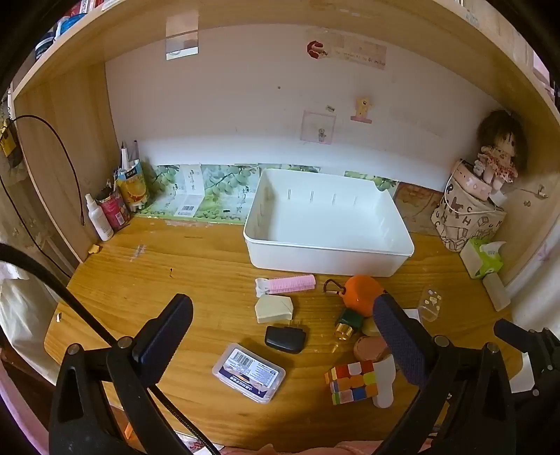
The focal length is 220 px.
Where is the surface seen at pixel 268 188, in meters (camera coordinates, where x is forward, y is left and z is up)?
(0.529, 0.030, 0.113)

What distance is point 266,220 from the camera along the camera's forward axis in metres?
0.490

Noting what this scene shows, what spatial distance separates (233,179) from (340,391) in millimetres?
499

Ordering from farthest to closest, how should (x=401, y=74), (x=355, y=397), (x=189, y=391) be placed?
1. (x=401, y=74)
2. (x=189, y=391)
3. (x=355, y=397)

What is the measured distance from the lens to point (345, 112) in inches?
15.34

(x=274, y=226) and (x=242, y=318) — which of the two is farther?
(x=274, y=226)

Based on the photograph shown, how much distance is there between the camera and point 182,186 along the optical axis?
543 millimetres

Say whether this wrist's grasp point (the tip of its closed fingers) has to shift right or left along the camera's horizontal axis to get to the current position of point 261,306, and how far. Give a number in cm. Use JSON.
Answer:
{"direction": "left", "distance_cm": 3.0}

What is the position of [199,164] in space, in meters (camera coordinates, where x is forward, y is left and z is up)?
(0.493, 0.204, 0.175)

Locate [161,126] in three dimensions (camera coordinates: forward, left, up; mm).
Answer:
(421, 294, 266)

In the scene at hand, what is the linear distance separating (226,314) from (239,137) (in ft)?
1.219

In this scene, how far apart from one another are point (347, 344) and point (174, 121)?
0.582m

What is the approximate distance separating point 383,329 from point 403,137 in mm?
478

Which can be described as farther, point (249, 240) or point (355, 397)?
point (249, 240)

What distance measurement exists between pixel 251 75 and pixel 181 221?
36.9 cm

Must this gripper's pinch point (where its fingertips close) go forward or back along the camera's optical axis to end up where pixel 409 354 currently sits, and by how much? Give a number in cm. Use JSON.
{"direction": "back", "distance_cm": 6.5}

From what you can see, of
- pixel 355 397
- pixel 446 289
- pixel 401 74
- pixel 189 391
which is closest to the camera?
pixel 355 397

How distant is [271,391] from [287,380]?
0.044 metres

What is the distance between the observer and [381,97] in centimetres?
35.2

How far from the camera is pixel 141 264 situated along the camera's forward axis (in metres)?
0.382

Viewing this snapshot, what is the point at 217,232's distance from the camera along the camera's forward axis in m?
0.460

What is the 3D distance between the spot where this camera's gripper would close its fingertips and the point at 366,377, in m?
0.203

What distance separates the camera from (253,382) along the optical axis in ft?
0.740

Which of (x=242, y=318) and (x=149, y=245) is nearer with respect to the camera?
(x=242, y=318)

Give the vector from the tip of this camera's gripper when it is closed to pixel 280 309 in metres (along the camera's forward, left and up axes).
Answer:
(0.184, 0.000, -0.080)

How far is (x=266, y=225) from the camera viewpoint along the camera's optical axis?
0.480 meters

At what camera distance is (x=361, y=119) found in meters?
0.395
